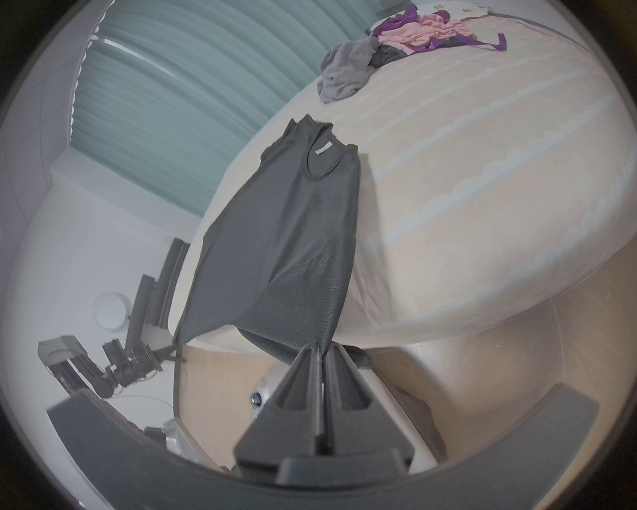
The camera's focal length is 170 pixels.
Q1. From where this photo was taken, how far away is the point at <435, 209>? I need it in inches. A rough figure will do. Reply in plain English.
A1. The distance between the camera and the point at <435, 209> comes out to 5 inches.

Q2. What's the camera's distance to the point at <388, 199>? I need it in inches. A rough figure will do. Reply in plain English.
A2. The camera sees the point at <388, 199> at a depth of 6 inches.

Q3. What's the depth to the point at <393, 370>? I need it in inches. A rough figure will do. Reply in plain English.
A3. The z-distance from the camera to the point at <393, 370> is 17 inches.

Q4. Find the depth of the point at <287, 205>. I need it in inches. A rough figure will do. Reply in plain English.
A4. In camera coordinates, the point at <287, 205> has a depth of 9 inches.

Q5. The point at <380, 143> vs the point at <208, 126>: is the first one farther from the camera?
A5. No.

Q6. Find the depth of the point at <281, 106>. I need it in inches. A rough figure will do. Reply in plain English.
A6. The camera sees the point at <281, 106> at a depth of 48 inches.

